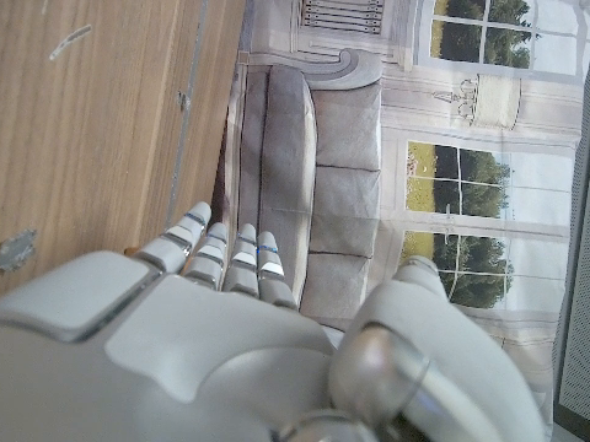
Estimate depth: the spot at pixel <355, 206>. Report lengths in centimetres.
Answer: about 61.6 centimetres
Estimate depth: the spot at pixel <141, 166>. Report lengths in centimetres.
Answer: about 25.7 centimetres
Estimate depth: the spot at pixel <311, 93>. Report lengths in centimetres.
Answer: about 62.9 centimetres
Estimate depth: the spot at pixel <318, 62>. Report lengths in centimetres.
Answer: about 64.2 centimetres
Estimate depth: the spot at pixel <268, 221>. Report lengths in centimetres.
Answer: about 63.5 centimetres
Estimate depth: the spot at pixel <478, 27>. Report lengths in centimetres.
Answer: about 66.6 centimetres
